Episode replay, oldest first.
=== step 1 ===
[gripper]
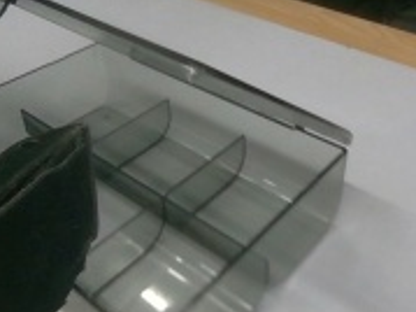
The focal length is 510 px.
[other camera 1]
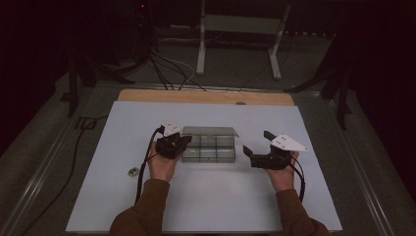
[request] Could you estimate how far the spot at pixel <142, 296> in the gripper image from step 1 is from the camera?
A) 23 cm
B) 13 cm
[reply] A
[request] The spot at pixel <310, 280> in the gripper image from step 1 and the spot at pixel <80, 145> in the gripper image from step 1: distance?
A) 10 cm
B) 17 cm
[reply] B
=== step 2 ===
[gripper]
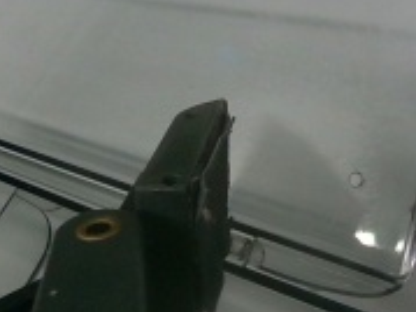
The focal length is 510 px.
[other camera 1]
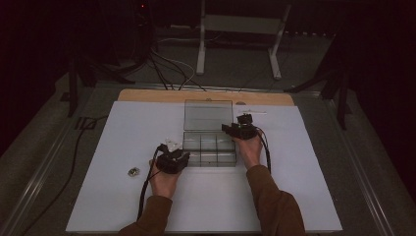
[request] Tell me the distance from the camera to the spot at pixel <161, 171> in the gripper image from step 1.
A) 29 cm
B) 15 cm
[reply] A
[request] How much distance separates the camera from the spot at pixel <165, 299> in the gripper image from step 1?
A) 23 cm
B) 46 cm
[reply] A
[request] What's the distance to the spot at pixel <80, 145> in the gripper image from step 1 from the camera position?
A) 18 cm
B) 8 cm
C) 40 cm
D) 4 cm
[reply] B
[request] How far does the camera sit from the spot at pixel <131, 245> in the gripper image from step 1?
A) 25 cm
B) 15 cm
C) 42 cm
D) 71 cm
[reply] A
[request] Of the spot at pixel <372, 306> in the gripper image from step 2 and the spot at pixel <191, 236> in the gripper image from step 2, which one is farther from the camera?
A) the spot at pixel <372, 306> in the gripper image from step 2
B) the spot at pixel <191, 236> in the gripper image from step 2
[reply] A
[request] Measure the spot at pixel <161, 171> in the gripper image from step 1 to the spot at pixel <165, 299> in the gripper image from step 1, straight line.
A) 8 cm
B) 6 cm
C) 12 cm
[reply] A
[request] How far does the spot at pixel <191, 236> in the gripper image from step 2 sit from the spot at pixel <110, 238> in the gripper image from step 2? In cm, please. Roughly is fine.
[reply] 1 cm.
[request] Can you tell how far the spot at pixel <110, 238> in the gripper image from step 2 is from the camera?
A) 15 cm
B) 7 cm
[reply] B
